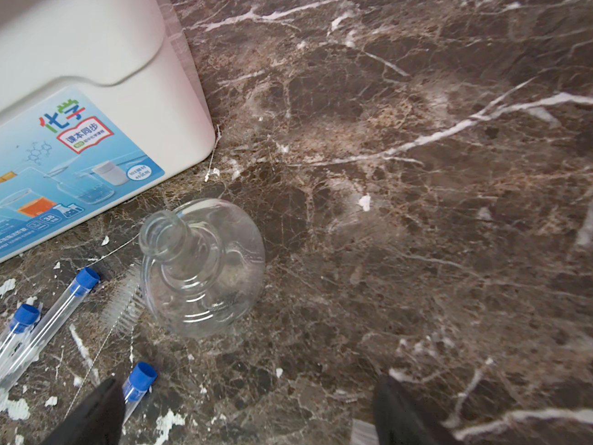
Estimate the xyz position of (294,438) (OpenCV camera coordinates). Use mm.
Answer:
(-3, 115, 177)

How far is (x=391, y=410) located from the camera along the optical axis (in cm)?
8.8

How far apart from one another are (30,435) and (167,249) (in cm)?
20.2

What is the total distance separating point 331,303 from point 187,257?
0.323 feet

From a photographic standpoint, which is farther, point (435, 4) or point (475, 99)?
point (435, 4)

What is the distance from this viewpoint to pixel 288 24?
301 mm

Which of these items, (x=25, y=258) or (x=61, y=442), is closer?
(x=61, y=442)

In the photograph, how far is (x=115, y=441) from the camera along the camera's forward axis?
0.270ft

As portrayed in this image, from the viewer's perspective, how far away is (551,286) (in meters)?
0.190

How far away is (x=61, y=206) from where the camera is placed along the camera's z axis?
0.716 ft

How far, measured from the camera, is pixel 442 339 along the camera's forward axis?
0.187m

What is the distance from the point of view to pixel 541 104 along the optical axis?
0.751ft

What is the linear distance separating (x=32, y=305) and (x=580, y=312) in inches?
14.97

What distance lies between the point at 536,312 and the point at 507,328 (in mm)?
17

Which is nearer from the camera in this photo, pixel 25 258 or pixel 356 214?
pixel 356 214

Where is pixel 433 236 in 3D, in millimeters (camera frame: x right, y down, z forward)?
(83, 8, 208)

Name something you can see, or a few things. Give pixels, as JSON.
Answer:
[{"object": "round glass flask", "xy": [204, 271]}]

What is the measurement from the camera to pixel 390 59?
0.864 ft
